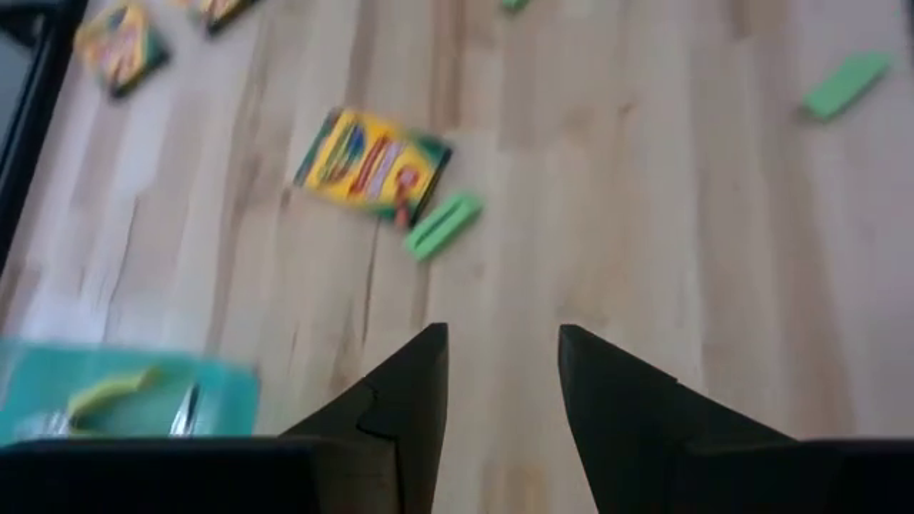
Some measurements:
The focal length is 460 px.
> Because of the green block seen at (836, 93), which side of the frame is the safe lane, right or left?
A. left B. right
A.
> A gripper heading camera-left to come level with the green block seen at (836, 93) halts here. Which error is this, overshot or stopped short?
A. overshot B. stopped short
A.
